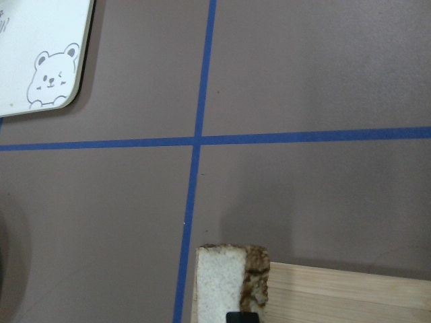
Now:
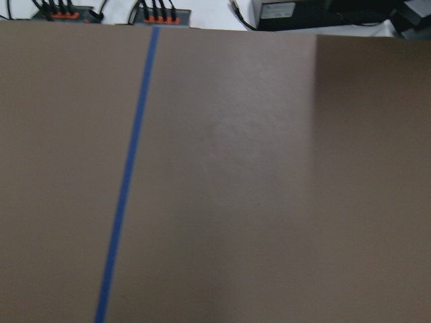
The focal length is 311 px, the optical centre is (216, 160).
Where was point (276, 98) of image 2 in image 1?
out of view
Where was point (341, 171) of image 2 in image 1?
out of view
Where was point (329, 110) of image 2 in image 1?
out of view
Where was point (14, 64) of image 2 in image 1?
out of view
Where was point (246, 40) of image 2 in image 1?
out of view
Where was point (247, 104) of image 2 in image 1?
out of view
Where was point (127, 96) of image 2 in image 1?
out of view
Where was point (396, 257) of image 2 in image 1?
out of view
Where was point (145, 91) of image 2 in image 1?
out of view
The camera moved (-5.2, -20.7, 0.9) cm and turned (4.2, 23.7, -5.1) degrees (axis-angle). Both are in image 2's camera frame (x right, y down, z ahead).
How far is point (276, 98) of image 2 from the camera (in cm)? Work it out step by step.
Match in image 1: out of view, so can't triangulate
Depth ≈ 39.7 cm
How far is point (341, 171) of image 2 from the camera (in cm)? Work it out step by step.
Match in image 1: out of view, so can't triangulate
Depth ≈ 36.7 cm
